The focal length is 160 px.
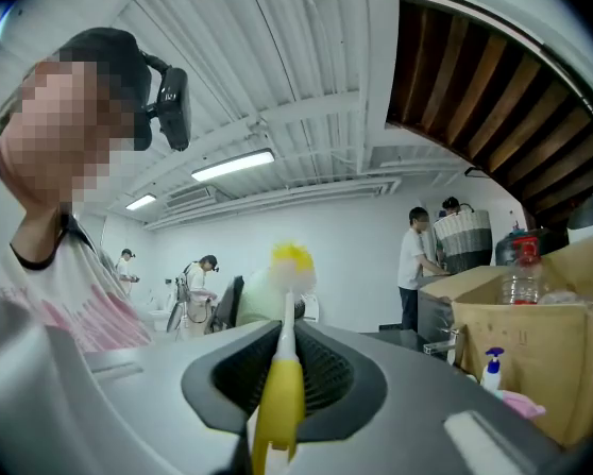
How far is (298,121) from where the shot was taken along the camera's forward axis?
63.49 inches

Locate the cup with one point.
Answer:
[253,297]

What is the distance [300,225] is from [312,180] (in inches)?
31.32

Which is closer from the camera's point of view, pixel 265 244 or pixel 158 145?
pixel 158 145

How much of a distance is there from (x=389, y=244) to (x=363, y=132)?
1641 mm

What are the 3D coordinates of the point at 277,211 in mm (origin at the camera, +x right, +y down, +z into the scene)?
(-338, -468, 2894)

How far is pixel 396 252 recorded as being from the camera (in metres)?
2.241

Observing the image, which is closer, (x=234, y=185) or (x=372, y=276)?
(x=372, y=276)

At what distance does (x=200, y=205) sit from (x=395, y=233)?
3.435 meters

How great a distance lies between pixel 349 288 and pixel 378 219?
46.98 inches

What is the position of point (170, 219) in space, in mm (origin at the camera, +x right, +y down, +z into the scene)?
(-2678, -403, 2876)

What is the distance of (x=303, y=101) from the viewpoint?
4.414 ft

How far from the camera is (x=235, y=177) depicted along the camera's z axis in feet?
7.991

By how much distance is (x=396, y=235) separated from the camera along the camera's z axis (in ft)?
7.545

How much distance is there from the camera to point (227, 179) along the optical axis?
2.440 metres

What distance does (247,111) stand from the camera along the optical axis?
1.431 m

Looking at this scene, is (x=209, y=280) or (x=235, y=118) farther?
(x=209, y=280)

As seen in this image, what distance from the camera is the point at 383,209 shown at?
2.450 m

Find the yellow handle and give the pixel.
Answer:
(278, 396)
